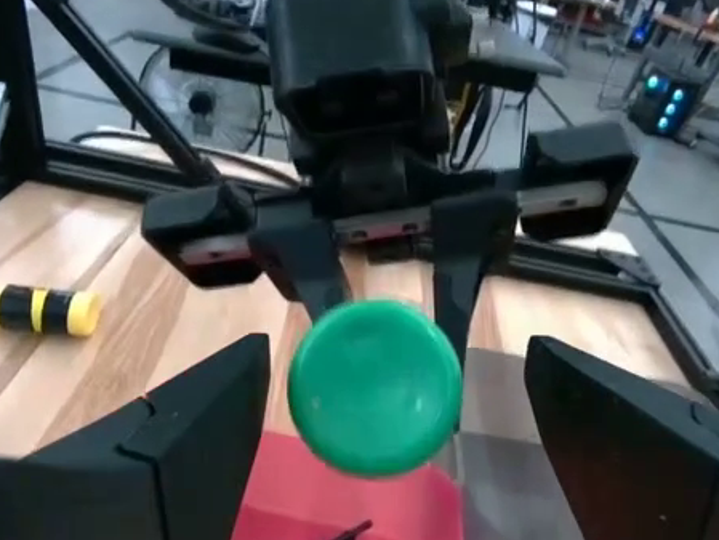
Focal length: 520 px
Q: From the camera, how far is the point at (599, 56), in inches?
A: 230.5
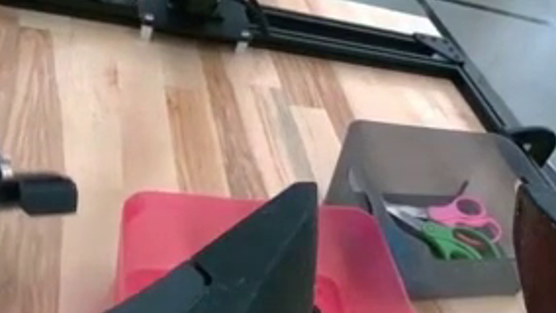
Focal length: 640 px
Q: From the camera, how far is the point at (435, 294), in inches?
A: 20.9
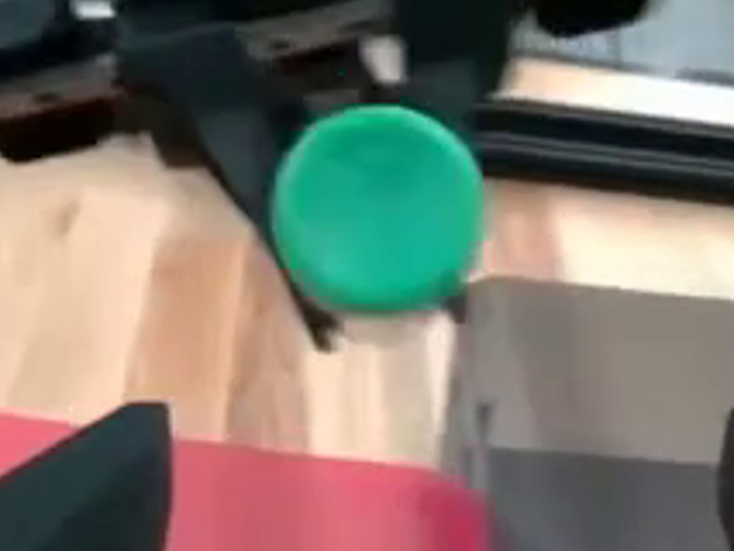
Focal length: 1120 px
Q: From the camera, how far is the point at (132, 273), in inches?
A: 20.9
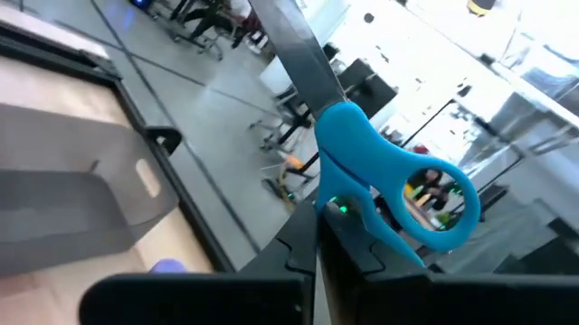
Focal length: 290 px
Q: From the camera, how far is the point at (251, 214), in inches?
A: 95.3
